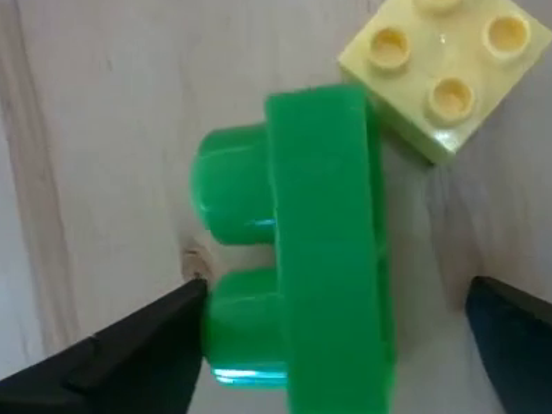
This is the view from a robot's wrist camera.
1. The green brick at (307, 312) to the spot at pixel (152, 174), how far?
Roughly 6.0 cm in a straight line.
2. The spot at pixel (158, 70) to the pale yellow brick at (446, 49), how far?
Roughly 7.0 cm in a straight line.
3. The spot at pixel (495, 209) to the spot at pixel (439, 240), how far?
Roughly 1.5 cm in a straight line.
4. The spot at pixel (201, 234) to the spot at pixel (437, 123), how far?
Roughly 6.2 cm in a straight line.
